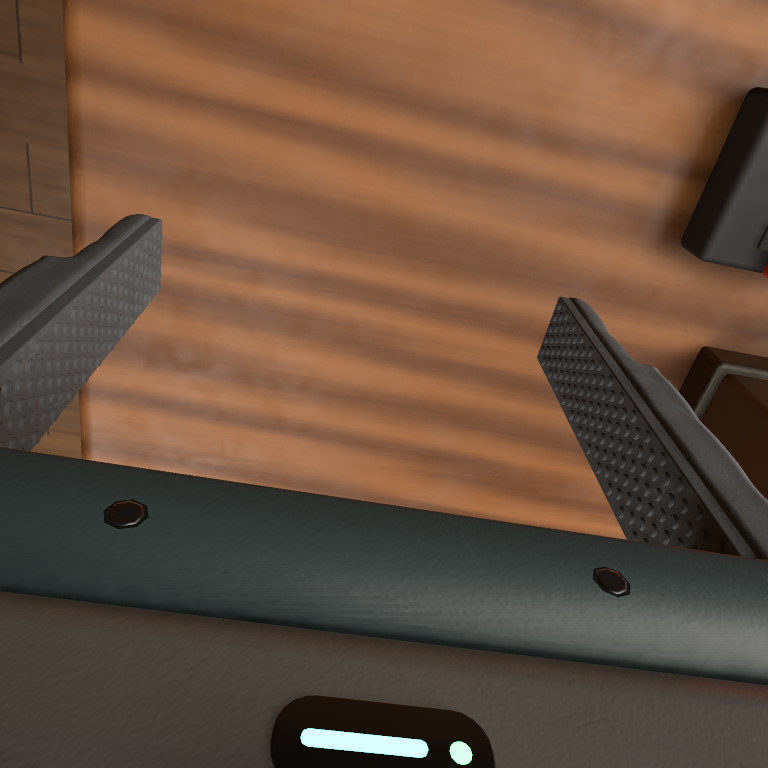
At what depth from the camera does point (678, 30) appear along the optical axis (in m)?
0.357

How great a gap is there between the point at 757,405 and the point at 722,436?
0.116 ft

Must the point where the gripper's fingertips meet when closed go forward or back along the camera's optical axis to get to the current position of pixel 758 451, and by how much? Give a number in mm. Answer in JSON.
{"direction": "forward", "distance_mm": 183}

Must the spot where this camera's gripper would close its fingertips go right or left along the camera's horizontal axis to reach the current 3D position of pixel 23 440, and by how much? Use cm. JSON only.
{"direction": "left", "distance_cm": 6.3}

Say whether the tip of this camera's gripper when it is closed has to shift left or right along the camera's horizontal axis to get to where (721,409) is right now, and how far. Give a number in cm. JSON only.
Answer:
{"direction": "right", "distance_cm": 24.0}

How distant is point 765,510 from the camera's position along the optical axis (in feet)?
0.387

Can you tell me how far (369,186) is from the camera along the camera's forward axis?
15.63 inches

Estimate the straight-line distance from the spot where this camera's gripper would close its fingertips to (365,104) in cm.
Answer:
21.6

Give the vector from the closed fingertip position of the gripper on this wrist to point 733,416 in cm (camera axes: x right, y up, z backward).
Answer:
(24.1, -5.2, -21.1)

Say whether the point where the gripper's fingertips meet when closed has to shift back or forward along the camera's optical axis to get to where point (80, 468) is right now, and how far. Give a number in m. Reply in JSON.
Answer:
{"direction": "back", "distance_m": 0.131}

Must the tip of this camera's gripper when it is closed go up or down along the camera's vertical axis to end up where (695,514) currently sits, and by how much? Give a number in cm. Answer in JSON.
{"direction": "down", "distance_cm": 5.5}

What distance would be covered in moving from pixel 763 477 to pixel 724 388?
73 millimetres

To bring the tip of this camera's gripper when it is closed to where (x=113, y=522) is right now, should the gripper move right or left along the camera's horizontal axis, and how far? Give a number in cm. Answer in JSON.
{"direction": "left", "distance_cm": 2.2}

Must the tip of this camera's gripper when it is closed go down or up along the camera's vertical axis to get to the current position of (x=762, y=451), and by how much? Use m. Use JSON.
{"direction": "down", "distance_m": 0.072}

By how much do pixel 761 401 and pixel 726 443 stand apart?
0.120 feet

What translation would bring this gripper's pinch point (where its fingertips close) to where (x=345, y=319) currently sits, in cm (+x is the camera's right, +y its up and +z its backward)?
(-2.0, 1.6, -23.6)

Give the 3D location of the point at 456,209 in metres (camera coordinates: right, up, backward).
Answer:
(0.047, 0.114, -0.405)

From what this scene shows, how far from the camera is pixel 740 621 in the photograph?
7.6 centimetres

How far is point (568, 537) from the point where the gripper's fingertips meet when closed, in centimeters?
13.7

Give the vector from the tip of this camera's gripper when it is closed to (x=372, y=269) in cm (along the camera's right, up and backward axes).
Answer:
(0.0, 4.8, -21.8)
